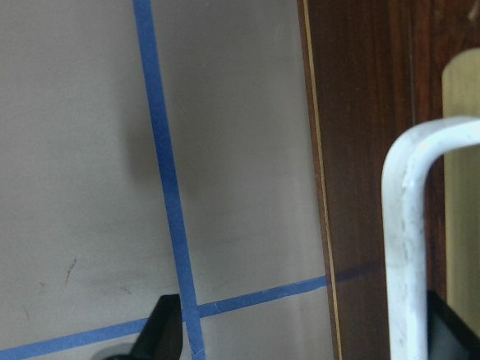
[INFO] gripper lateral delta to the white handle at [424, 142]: right by 3.5 cm
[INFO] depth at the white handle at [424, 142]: 11.2 cm
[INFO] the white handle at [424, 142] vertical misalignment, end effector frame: up by 6.9 cm
